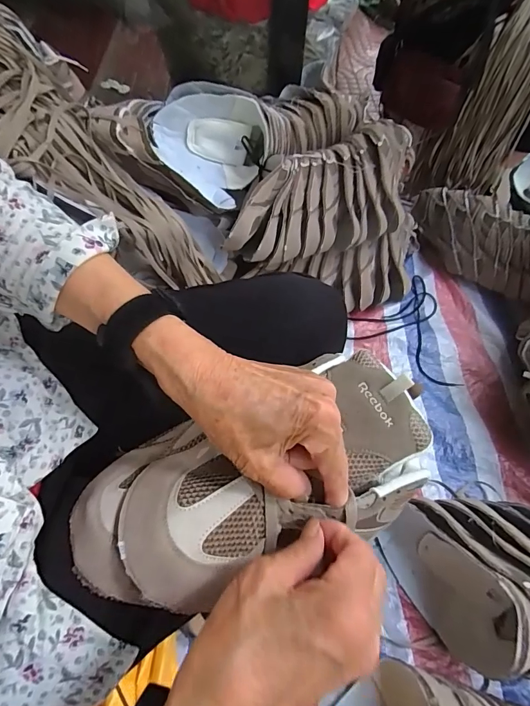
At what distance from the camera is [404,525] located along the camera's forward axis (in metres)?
0.672

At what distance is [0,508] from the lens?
0.754 ft

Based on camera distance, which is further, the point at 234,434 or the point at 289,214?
the point at 289,214

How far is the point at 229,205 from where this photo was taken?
72.4 centimetres

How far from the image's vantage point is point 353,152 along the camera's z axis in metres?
0.780

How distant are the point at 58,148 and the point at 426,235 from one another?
2.912ft

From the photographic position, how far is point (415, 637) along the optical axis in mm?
628

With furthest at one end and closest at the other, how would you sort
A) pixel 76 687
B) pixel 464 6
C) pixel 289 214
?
1. pixel 464 6
2. pixel 289 214
3. pixel 76 687

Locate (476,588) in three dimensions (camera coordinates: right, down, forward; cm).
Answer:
(33.9, 37.2, 62.8)

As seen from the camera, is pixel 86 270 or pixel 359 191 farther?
pixel 359 191

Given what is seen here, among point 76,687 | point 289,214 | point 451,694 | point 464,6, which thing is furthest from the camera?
point 464,6

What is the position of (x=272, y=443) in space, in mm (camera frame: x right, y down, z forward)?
(5, 53, 233)

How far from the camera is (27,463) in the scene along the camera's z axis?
10.56 inches

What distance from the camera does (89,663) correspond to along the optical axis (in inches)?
10.27

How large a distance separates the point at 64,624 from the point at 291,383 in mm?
208

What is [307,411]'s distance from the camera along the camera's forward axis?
228 mm

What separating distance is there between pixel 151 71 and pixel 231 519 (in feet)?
5.537

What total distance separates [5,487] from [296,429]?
0.578 ft

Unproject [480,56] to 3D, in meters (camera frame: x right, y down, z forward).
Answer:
(0.524, -0.720, 0.847)

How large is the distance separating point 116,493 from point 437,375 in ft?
2.539

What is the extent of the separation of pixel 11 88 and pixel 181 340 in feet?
1.760

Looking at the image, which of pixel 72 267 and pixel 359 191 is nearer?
pixel 72 267

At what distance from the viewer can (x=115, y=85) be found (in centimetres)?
141.7
